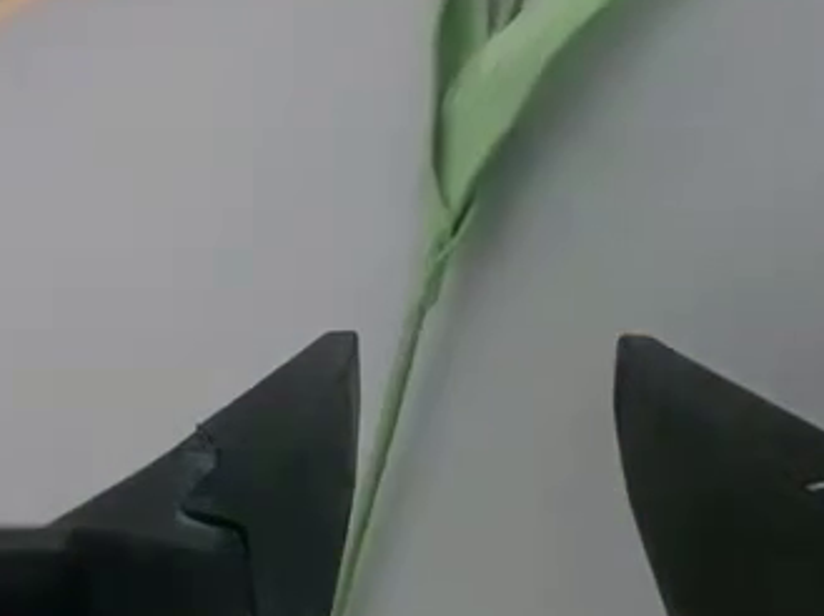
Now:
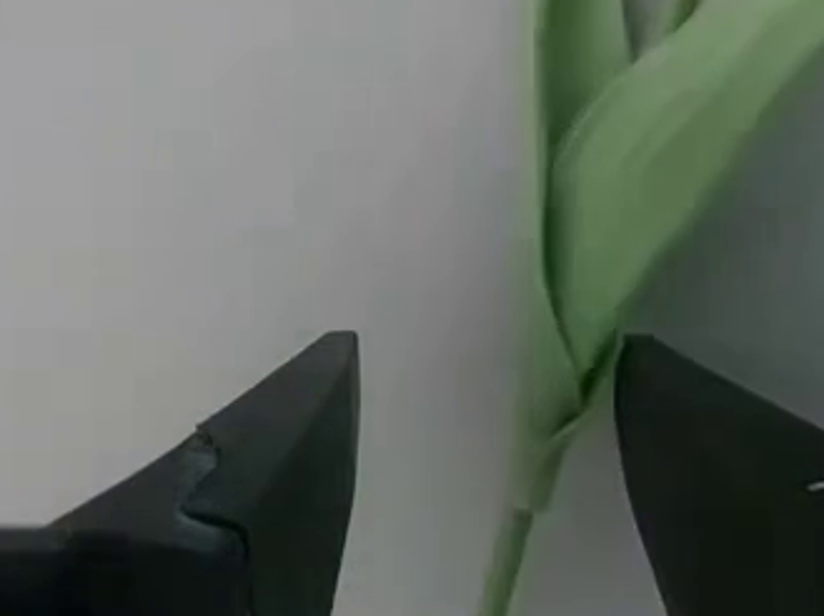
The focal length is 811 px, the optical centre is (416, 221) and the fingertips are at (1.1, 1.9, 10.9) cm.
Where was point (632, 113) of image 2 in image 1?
[482, 70]
